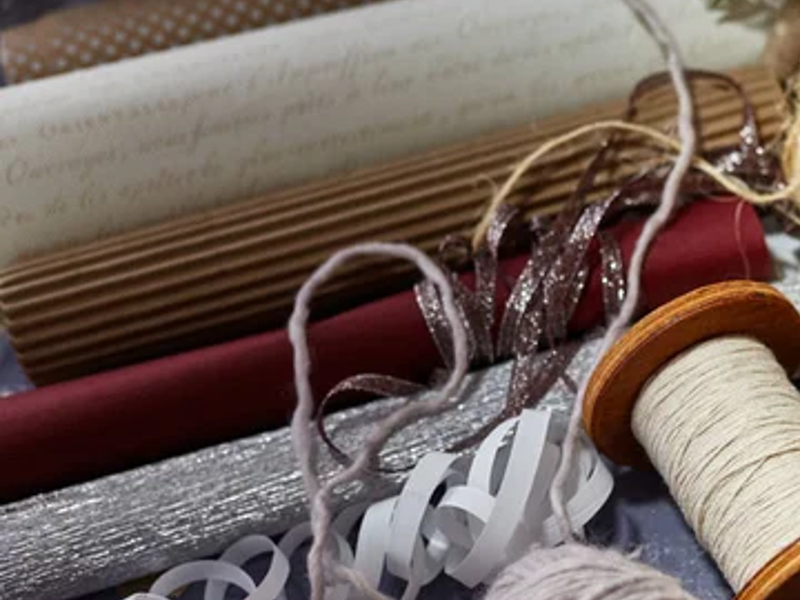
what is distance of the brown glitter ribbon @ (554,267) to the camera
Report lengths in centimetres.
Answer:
59.9 cm
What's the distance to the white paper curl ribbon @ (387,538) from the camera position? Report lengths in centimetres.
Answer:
56.5 cm
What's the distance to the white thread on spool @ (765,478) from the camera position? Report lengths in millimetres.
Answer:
532 mm
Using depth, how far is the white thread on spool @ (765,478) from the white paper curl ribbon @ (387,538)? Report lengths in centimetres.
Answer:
11.0 cm
